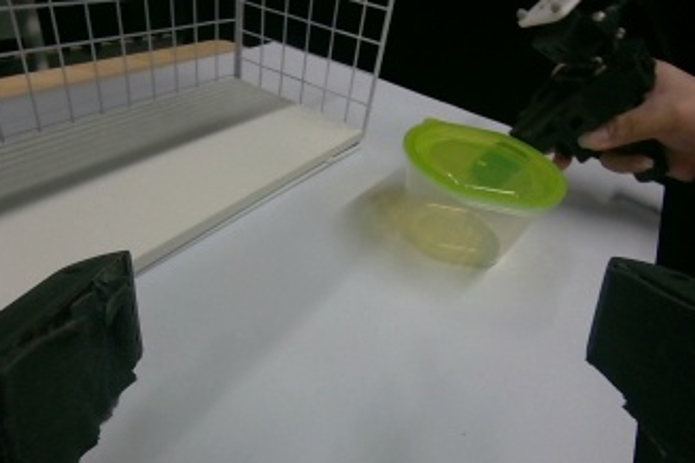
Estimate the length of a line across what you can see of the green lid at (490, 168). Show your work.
Physical size ~ 10.1 cm
Opposite edges: (404, 147), (567, 188)
Apparent size = sqrt((567 - 404)**2 + (188 - 147)**2) = 168 px
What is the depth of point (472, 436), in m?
0.208
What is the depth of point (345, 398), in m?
0.213
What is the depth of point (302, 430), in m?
0.198
